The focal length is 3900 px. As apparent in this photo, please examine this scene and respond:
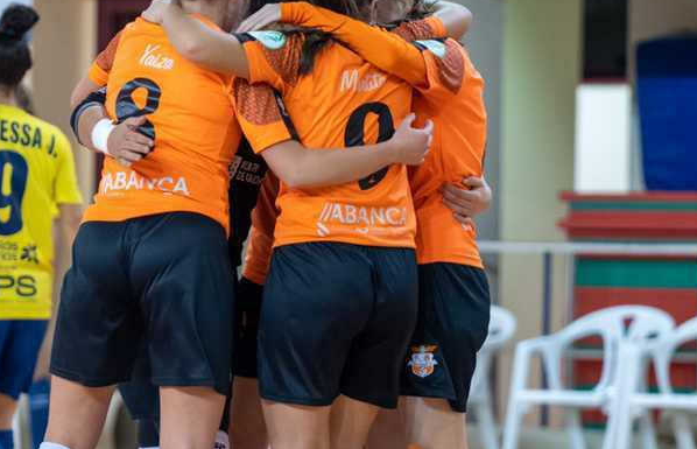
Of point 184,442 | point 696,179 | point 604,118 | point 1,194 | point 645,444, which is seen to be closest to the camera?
point 184,442

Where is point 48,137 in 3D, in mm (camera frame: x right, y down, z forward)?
(-925, -270, 12004)

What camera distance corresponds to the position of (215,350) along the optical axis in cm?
756

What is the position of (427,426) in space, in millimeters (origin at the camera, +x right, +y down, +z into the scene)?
(164, 420, 8106)

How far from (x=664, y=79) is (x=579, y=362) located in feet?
12.1

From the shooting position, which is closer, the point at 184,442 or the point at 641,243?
the point at 184,442

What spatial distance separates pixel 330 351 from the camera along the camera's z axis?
24.7 ft

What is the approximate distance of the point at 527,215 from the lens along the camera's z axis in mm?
25943

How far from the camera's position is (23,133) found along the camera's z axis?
38.8ft

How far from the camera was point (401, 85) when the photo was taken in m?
7.86

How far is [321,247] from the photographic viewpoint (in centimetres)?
760

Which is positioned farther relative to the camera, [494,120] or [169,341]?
[494,120]

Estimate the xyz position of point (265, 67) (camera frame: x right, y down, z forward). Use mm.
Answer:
(-161, -304, 7521)

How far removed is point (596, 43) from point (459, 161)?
21.0m

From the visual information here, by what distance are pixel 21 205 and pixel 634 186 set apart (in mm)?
17755

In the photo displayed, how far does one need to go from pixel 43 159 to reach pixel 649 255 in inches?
334

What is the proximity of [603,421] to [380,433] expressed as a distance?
11.8m

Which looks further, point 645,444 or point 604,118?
point 604,118

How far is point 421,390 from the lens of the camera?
808 centimetres

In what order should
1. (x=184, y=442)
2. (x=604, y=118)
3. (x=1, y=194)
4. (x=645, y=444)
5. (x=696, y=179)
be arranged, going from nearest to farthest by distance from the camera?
(x=184, y=442) → (x=1, y=194) → (x=645, y=444) → (x=696, y=179) → (x=604, y=118)

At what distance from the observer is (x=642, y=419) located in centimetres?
1815

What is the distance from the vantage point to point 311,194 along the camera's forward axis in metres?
7.66

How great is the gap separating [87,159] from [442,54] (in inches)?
529
